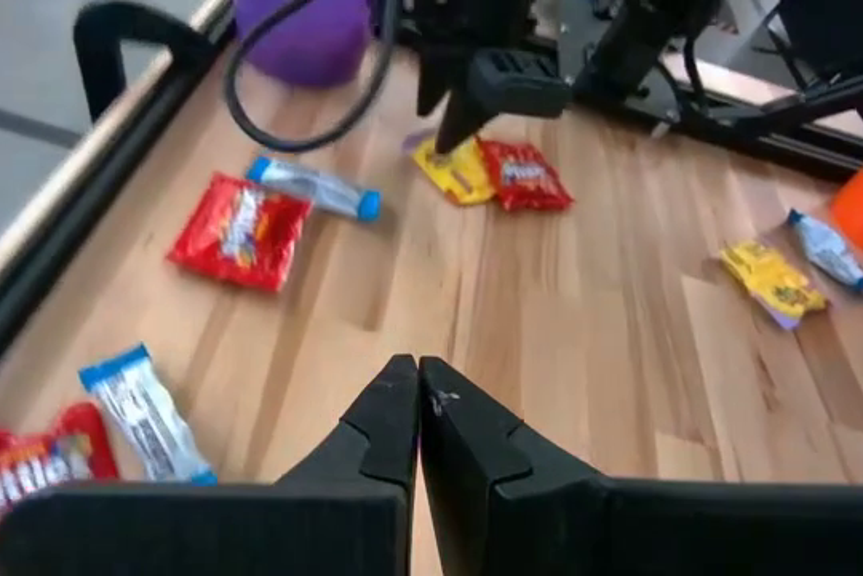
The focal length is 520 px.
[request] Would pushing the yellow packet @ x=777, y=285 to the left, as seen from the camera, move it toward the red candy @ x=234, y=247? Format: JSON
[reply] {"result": "yes"}
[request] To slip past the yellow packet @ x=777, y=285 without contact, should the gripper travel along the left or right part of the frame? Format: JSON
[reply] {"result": "left"}
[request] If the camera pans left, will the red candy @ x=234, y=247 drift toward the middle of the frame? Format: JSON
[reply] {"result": "yes"}
